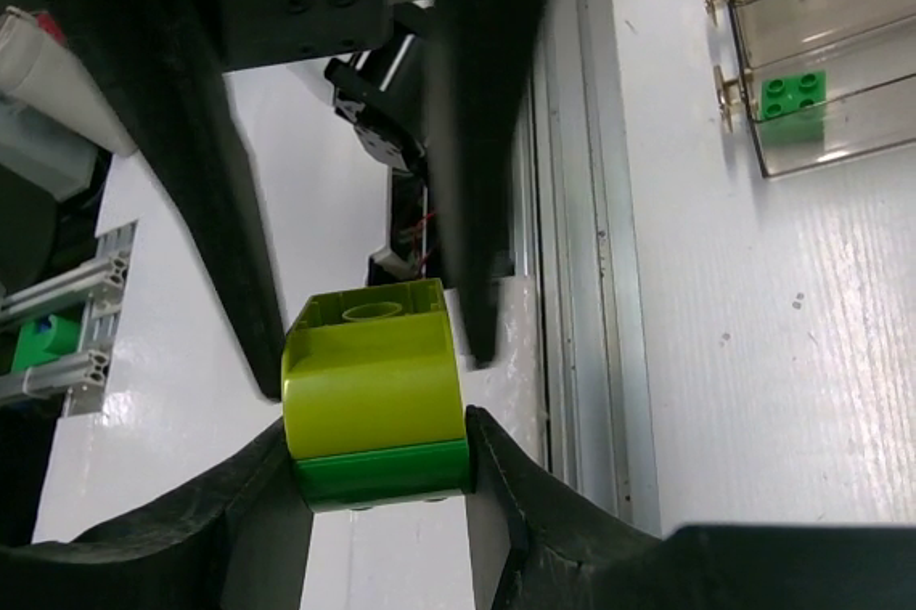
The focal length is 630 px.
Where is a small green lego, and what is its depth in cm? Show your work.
Pixel: (793, 100)
Endpoints: (791, 76), (791, 142)
Span in the image = 142 - 76 = 66 px
Real span ≈ 3.7 cm
Depth = focal length × real span / span in the image = 630 × 3.7 / 66 = 35.3 cm
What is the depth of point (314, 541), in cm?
47.4
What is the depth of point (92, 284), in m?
0.74
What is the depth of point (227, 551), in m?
0.07
